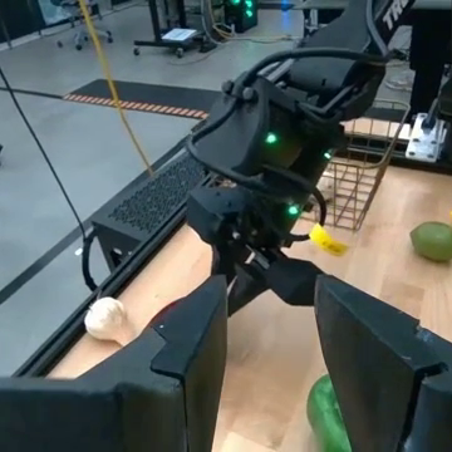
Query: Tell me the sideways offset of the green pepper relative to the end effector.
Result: Right by 2.3 inches.
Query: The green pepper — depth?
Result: 12.2 inches.
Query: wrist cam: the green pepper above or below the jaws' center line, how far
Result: Down by 7.2 inches.
